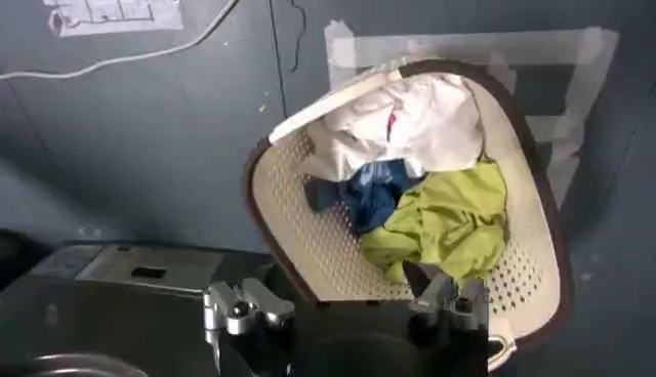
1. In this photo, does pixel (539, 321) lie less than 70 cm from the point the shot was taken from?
Yes
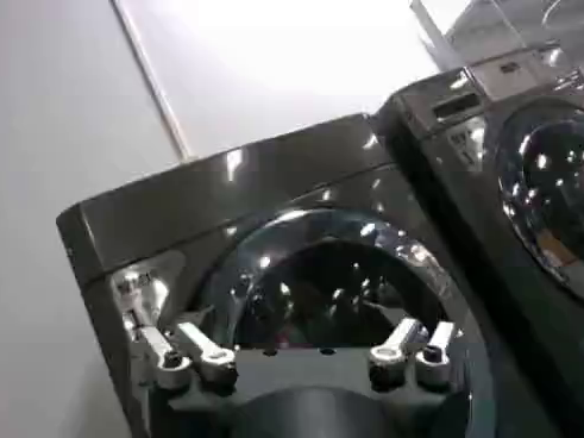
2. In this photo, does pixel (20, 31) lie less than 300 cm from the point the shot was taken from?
Yes
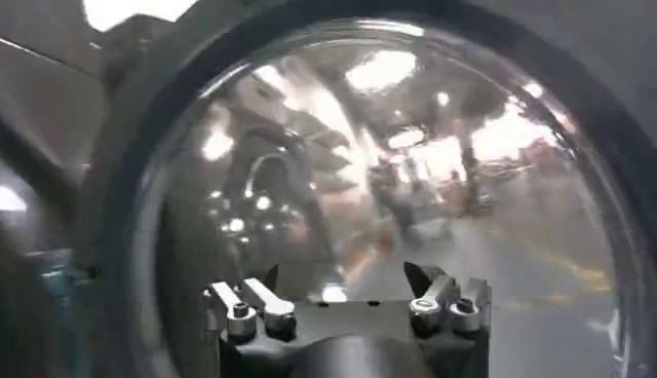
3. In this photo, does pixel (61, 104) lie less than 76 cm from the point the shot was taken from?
Yes
